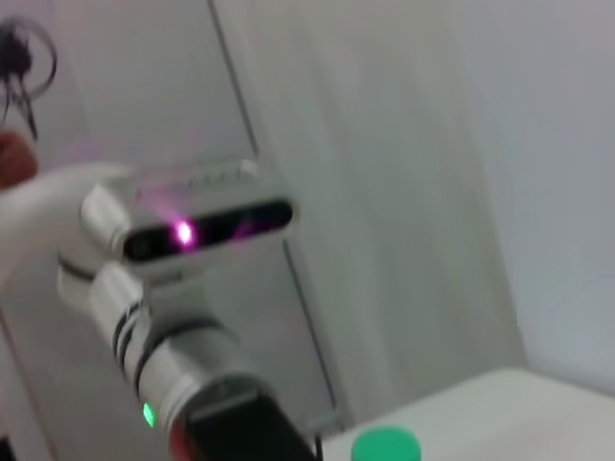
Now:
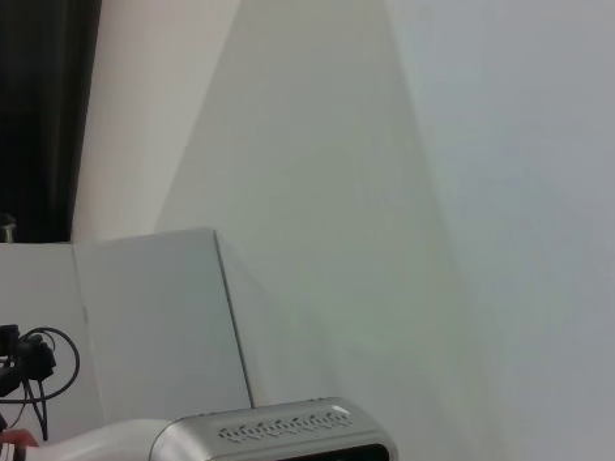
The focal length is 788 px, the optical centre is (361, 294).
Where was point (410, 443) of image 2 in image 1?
[391, 127]
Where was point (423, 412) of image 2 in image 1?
[403, 95]
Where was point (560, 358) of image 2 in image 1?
[526, 48]
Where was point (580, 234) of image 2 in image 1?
out of view
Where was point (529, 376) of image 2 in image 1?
[496, 66]
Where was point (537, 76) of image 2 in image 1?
out of view
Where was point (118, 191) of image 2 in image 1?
out of view
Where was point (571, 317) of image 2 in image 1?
[537, 4]
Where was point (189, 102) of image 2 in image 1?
out of view
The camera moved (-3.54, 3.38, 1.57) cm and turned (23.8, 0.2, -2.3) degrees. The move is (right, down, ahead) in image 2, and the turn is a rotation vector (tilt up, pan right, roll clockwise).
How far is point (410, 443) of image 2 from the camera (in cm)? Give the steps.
In image 1: (391, 127)
Lens distortion: small
With the camera's turn undone = (391, 127) rotated by (-23.8, -0.2, 2.3) degrees = (388, 460)
Parallax in x = 388 - 410 = -22 px
Pixels from centre = 388 - 361 = 27 px
Depth = (focal length * move right - pixels from centre * move ahead) / parallax = (788 * (-3.54) - 27 * 1.57) / (-22) = (-2789.52 - 42.39) / (-22) = -2831.91 / (-22) = 128.7 cm
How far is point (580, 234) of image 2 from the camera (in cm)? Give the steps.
In image 1: out of view, so can't triangulate
Depth ≈ 69.3 cm
